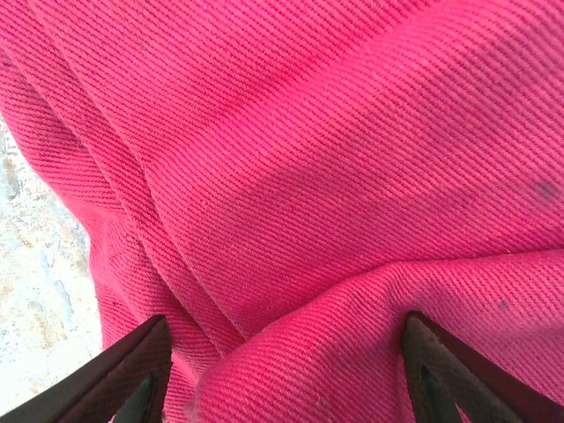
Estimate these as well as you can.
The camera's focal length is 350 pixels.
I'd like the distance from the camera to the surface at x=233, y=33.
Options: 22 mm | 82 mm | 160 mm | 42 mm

82 mm

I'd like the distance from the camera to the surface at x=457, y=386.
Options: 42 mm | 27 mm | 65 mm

65 mm

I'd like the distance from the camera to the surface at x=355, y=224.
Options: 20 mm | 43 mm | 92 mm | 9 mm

92 mm

